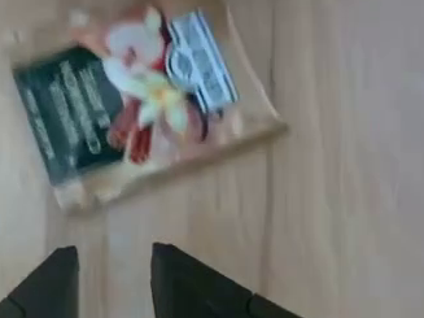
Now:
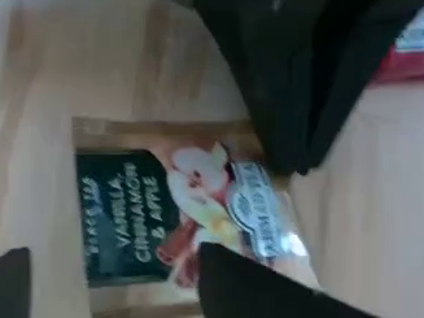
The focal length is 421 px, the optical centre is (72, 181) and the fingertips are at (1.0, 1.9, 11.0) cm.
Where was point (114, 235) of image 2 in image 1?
[64, 134]
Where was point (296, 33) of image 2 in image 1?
out of view
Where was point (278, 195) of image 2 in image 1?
[220, 41]
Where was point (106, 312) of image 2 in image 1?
[74, 205]
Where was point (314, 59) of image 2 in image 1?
out of view
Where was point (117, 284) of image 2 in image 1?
[75, 176]
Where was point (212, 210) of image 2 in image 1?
[152, 83]
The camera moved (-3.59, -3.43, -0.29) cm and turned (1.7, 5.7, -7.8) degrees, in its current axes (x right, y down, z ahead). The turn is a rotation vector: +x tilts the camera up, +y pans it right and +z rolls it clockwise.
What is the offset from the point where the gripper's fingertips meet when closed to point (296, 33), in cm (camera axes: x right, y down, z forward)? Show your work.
Match in image 1: out of view, so can't triangulate
Depth ≈ 11.8 cm
Right of the camera = (x - centre x) · depth / focal length = (296 - 72) · 11.8 / 421 = 6.3 cm
Down from the camera = (y - centre y) · depth / focal length = (33 - 181) · 11.8 / 421 = -4.1 cm
From the fingertips = (right, down, depth) - fingertips = (6.3, -4.1, 11.8) - (1.0, 1.9, 11.0) = (5.3, -6.0, 0.8) cm
Between the fingers? no
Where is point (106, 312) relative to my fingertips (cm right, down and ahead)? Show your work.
Match in image 1: (74, 205)
Lens distortion: small
Corrected for the turn = (74, 205) rotated by (-1.7, -5.7, 7.8) degrees = (28, 215)
Disparity in y = 215 - 312 = -97 px
Pixels from centre = 215 - 181 = 34 px
Depth = (focal length · move down - pixels from centre · move ahead) / disparity = (421 · (-3.43) - 34 · (-0.29)) / (-97) = (-1444.03 - (-9.86)) / (-97) = -1434.17 / (-97) = 14.8 cm
Right of the camera = (x - centre x) · depth / focal length = (106 - 72) · 14.8 / 421 = 1.2 cm
Down from the camera = (y - centre y) · depth / focal length = (312 - 181) · 14.8 / 421 = 4.6 cm
From the fingertips = (right, down, depth) - fingertips = (1.2, 4.6, 14.8) - (1.0, 1.9, 11.0) = (0.2, 2.7, 3.8) cm
Between the fingers? no
